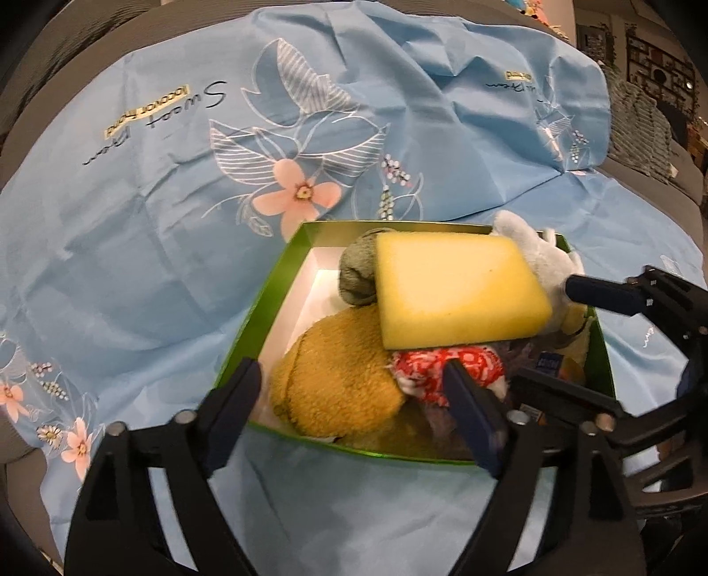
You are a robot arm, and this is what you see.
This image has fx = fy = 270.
(1) How far is the tan terry plush near (336,381) from me, looking through this camera, in m?
Solution: 0.166
(2) How far is the green box near (261,319) from me, looking through this camera, in m?
Solution: 0.220
(3) How far is the yellow sponge near (456,293) from me, looking through this camera, in m?
Solution: 0.127
(4) How far is the light blue floral sheet near (177,222) from me, looking through this camera, in m?
Solution: 0.216
(5) How far is pixel (205,360) from me, looking through this camera, in m?
Solution: 0.267
(6) How far is pixel (277,175) from me, looking through this camera, in m?
Solution: 0.233
